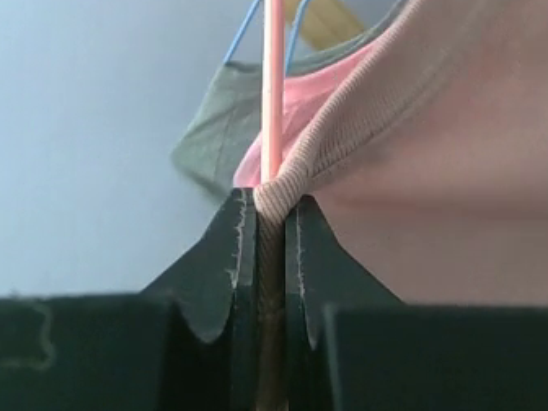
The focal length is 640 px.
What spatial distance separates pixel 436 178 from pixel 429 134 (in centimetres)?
1.2

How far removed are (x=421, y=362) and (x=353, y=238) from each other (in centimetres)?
12.9

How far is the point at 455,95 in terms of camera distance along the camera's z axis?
171 millimetres

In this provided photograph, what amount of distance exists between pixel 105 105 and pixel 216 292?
599mm

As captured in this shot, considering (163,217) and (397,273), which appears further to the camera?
(163,217)

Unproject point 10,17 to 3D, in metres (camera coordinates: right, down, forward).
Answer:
(-0.252, -0.180, 0.598)

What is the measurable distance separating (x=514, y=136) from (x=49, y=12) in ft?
1.76

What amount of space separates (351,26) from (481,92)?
0.42 meters

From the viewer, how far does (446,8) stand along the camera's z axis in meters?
0.16

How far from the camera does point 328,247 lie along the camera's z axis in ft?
0.35

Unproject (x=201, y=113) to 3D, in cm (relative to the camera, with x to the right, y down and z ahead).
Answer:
(-6.1, -7.8, 53.7)

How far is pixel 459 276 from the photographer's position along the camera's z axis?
18.0 centimetres

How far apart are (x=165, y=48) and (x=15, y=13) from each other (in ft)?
0.48

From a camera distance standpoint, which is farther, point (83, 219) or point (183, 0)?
point (83, 219)

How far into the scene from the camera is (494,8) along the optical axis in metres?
0.17

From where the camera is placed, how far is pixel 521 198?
0.19m

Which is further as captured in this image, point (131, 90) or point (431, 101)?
point (131, 90)

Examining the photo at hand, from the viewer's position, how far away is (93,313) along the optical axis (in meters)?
0.04

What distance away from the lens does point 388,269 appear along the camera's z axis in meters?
0.17

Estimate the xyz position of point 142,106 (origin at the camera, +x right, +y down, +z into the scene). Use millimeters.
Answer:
(-137, -103, 663)

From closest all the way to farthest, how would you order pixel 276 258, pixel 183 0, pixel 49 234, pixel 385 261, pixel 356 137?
pixel 276 258 < pixel 356 137 < pixel 385 261 < pixel 183 0 < pixel 49 234

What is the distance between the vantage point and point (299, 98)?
43.8 centimetres

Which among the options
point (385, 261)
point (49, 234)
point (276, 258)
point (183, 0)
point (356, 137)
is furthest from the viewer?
point (49, 234)
